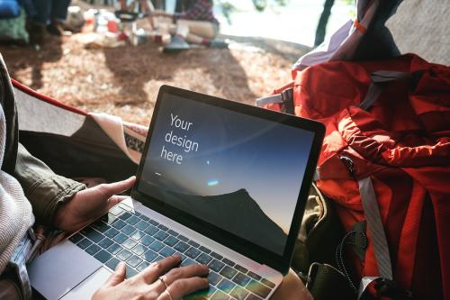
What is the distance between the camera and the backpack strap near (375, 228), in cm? Around 71.3 centimeters.
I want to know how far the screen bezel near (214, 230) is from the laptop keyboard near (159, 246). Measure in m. Roughly 0.087 meters.
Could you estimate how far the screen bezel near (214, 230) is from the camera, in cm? Close to 68.1 centimeters.
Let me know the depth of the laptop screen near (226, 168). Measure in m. I'd say 0.692 meters.
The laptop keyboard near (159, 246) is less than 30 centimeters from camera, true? No
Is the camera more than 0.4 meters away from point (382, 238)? Yes
